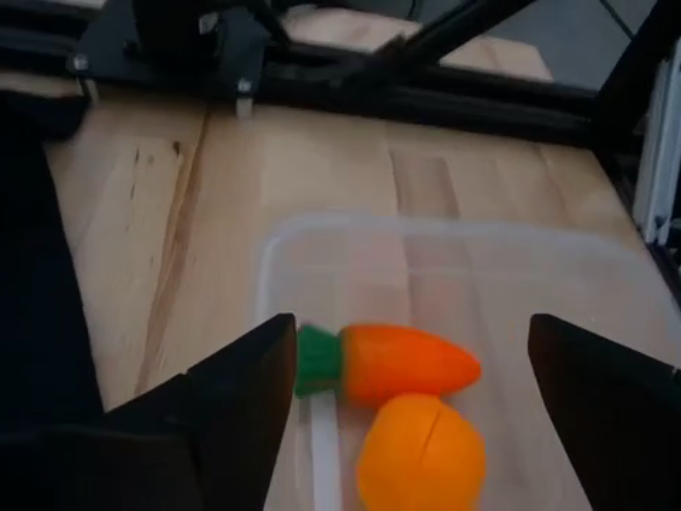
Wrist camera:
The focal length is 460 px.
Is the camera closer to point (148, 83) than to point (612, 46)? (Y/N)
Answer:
Y.
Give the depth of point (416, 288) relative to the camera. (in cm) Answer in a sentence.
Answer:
That's 27.4 centimetres.
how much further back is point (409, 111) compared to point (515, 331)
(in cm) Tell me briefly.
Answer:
About 11.3 centimetres further away.
